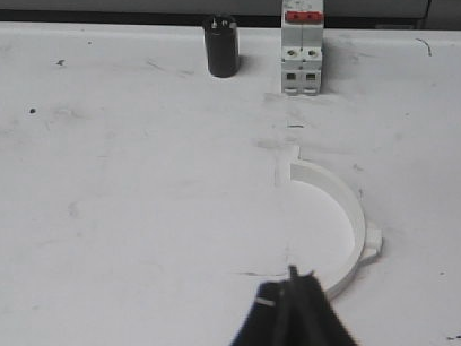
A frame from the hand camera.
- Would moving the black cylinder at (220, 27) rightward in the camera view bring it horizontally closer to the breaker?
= yes
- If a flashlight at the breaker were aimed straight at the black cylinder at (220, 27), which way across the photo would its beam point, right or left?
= left
